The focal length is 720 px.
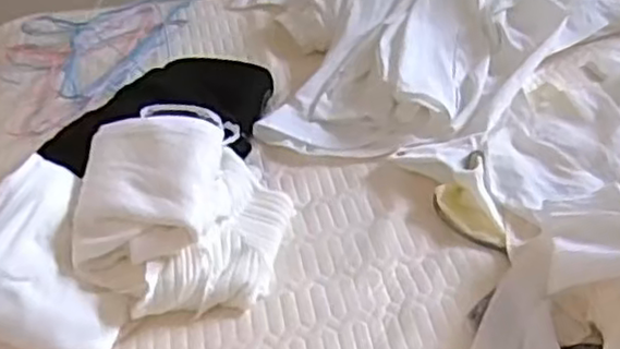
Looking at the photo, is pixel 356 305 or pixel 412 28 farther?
pixel 412 28

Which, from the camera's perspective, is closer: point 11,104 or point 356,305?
point 356,305

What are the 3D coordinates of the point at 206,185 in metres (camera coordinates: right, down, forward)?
(-0.113, 0.013, 0.804)

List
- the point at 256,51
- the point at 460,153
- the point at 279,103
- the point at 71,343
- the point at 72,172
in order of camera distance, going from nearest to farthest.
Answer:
1. the point at 71,343
2. the point at 72,172
3. the point at 460,153
4. the point at 279,103
5. the point at 256,51

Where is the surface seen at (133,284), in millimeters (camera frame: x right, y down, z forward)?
(-187, 117, 786)

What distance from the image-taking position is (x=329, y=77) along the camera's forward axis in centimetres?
109.0

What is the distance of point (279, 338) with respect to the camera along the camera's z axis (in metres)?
0.76

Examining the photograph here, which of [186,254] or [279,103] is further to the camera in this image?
[279,103]

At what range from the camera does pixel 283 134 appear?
101.8 cm

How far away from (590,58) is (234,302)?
73.7 cm

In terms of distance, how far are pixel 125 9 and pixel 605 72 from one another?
840 mm

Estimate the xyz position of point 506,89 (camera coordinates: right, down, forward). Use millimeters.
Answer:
(281, -121, 1019)

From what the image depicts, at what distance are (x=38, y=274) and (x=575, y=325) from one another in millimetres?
547

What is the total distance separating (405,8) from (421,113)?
226mm

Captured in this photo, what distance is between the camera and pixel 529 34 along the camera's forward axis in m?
1.12

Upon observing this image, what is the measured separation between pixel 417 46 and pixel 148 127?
454 millimetres

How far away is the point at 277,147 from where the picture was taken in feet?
3.29

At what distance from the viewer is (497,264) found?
0.82 metres

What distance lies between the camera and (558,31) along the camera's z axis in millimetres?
1121

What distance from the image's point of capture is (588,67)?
3.767ft

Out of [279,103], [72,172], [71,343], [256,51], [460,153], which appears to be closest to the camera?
[71,343]

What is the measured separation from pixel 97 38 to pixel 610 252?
904 mm

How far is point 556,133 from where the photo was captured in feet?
3.23
